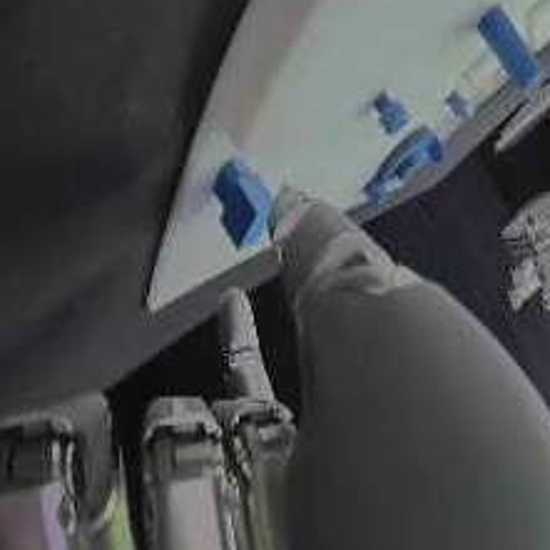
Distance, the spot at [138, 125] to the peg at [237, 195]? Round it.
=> approx. 2 inches
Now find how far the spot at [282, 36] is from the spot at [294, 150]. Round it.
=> approx. 3 inches
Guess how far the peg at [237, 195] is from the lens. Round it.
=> approx. 5 inches
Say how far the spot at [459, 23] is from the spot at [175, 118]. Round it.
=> approx. 5 inches
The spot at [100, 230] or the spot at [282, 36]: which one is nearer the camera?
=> the spot at [282, 36]
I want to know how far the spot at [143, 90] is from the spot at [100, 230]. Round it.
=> approx. 2 inches
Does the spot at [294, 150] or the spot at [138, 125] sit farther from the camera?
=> the spot at [294, 150]
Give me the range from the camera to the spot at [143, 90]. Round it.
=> approx. 4 inches
